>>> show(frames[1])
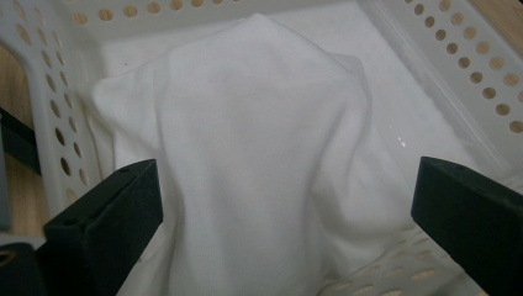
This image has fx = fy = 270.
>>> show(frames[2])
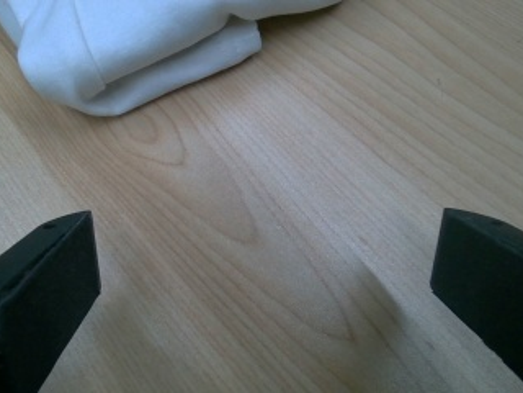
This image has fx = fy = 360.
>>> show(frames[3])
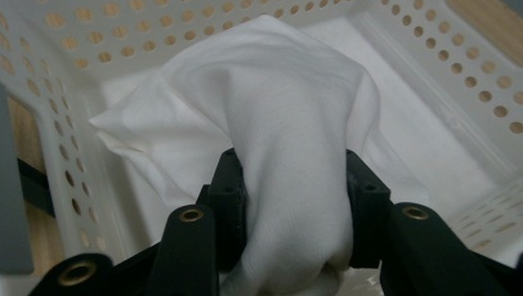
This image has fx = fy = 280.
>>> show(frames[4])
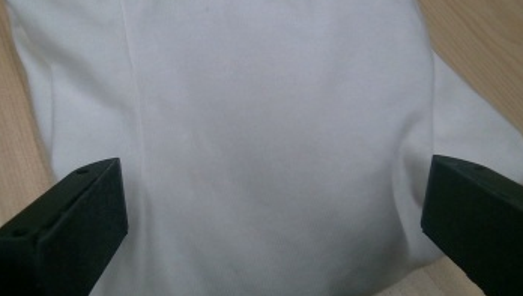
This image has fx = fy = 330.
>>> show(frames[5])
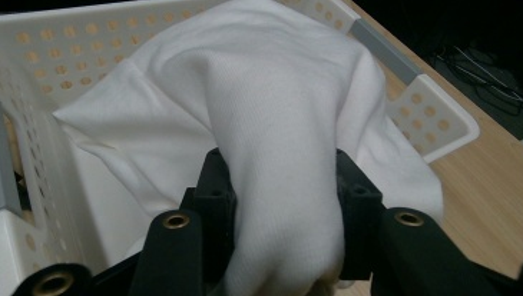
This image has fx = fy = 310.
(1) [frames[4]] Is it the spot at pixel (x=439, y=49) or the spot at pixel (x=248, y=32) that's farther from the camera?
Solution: the spot at pixel (x=439, y=49)
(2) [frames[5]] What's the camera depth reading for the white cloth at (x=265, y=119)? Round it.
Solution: ~8 cm
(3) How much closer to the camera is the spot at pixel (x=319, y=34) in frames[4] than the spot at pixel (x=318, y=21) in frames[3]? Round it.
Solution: 14 cm
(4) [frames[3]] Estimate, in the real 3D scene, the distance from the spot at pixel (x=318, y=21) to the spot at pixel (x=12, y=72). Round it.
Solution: ~23 cm
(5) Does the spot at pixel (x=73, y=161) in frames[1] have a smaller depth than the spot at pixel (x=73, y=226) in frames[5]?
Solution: yes
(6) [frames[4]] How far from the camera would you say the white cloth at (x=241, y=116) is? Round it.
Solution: ~10 cm
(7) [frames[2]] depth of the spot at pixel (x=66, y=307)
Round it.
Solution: ~7 cm
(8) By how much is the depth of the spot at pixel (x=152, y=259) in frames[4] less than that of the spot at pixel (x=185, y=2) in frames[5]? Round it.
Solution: 16 cm
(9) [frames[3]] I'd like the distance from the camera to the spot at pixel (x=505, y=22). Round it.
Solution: ~29 cm
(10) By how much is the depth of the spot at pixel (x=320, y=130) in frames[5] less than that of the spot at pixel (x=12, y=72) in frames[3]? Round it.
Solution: 4 cm
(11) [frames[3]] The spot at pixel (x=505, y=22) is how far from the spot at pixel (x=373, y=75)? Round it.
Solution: ~19 cm
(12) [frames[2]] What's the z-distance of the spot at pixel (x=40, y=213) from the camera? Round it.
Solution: ~11 cm
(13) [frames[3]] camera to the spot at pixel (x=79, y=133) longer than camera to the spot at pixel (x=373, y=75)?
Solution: no
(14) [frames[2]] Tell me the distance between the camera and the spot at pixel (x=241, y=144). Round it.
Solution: ~13 cm
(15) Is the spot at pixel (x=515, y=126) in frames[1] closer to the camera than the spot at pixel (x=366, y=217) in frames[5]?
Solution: no
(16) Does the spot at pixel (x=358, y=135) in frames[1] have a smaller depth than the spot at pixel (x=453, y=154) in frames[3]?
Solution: yes
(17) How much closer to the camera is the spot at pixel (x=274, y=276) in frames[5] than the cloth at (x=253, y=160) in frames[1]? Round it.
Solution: 4 cm
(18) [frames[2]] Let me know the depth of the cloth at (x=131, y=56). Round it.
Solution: ~11 cm
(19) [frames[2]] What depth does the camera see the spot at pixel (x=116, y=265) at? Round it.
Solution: ~10 cm
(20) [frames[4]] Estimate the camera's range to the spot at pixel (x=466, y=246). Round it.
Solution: ~8 cm
